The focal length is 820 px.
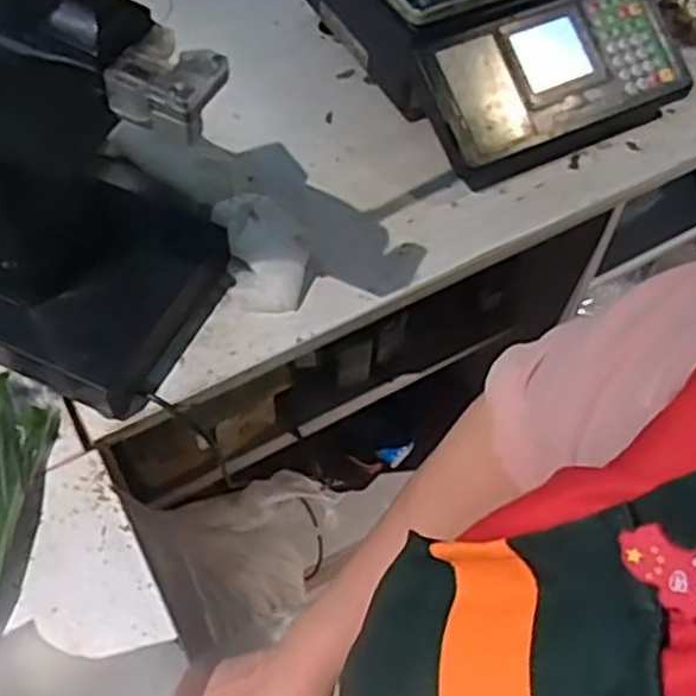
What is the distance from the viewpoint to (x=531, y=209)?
89.4cm

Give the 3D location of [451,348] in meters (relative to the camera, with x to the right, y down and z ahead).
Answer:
(0.148, -0.001, 1.202)

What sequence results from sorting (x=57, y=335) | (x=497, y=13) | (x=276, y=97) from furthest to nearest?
(x=276, y=97), (x=497, y=13), (x=57, y=335)

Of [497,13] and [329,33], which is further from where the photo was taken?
[329,33]

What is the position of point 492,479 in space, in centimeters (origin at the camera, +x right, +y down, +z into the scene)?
(7.0, 6.4, 41.2)

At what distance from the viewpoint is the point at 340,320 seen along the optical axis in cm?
80.9

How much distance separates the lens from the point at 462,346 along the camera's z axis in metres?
1.21

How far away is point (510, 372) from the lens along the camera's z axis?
1.478ft

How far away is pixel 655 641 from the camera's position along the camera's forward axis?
9.06 inches

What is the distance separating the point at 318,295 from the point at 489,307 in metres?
0.41

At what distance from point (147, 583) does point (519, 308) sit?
715 mm

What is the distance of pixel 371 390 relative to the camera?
117.2 centimetres

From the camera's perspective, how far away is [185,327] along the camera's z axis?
781 millimetres

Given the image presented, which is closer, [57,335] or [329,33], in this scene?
[57,335]

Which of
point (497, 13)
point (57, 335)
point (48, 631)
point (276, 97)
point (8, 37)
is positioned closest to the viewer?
point (8, 37)

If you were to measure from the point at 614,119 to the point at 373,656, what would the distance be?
743 mm

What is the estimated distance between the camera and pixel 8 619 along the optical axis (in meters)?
0.64

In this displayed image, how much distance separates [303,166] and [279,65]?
180 mm

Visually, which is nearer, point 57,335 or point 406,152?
point 57,335

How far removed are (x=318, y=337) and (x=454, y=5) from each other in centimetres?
38.0

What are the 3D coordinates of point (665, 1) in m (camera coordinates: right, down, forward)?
(0.393, -0.433, 1.031)

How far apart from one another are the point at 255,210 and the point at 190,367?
0.550 feet

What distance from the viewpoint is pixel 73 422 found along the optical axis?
2.404 ft
